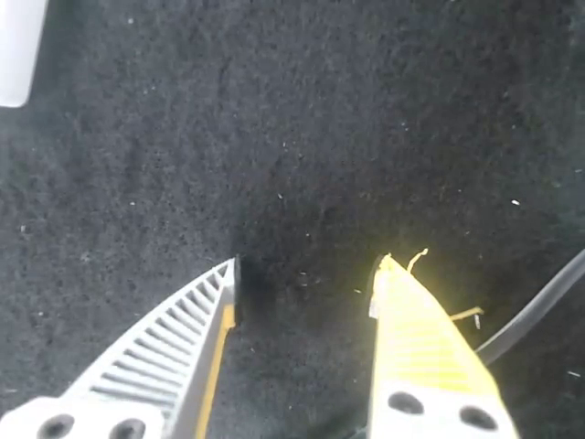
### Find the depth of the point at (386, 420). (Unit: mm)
70 millimetres

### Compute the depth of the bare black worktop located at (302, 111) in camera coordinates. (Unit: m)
0.115 metres

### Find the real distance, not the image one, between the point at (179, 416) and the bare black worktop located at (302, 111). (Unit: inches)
3.2 inches

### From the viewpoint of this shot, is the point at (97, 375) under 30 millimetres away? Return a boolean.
false

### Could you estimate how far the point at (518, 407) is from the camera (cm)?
13.2 centimetres

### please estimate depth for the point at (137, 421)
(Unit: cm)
6.3 centimetres

